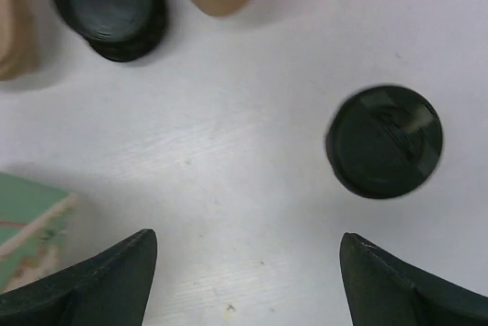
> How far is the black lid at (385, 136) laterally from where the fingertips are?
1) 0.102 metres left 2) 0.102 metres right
2
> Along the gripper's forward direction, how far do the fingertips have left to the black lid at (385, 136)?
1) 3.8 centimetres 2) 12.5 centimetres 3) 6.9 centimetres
2
